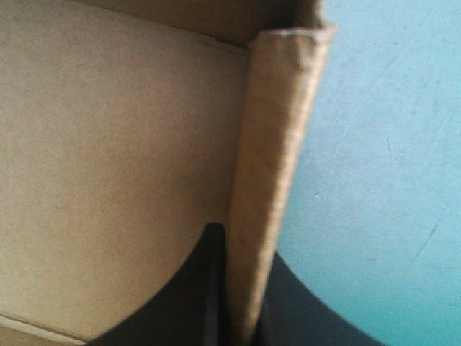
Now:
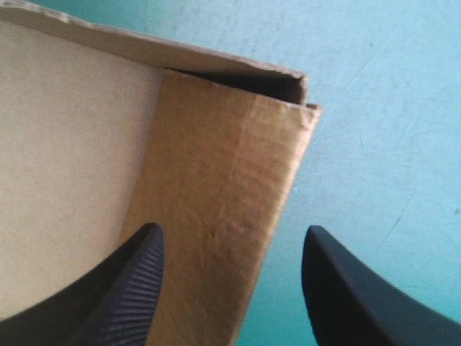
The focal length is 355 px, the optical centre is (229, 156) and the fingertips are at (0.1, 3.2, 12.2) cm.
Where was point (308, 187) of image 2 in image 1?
[332, 194]
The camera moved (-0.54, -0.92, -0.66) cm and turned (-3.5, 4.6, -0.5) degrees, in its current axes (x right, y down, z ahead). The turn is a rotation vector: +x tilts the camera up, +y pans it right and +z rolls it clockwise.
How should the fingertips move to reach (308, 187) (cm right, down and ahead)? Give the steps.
Match in image 1: (332, 194)
Lens distortion: small
Without the rotation = (332, 194) rotated by (3.5, -4.6, 0.5) degrees = (301, 172)
Disparity in y = 172 - 187 = -15 px
Pixels from centre = 172 - 156 = 16 px
Depth = (focal length * move down - pixels from centre * move ahead) / disparity = (355 * (-0.92) - 16 * (-0.66)) / (-15) = (-326.6 - (-10.56)) / (-15) = -316.04 / (-15) = 21.1 cm
Right of the camera = (x - centre x) * depth / focal length = (308 - 229) * 21.1 / 355 = 4.7 cm
Down from the camera = (y - centre y) * depth / focal length = (187 - 156) * 21.1 / 355 = 1.8 cm
Offset = (right, down, depth) - fingertips = (4.7, 1.8, 21.1) - (0.1, 3.2, 12.2) = (4.6, -1.4, 8.9) cm
Between the fingers? no
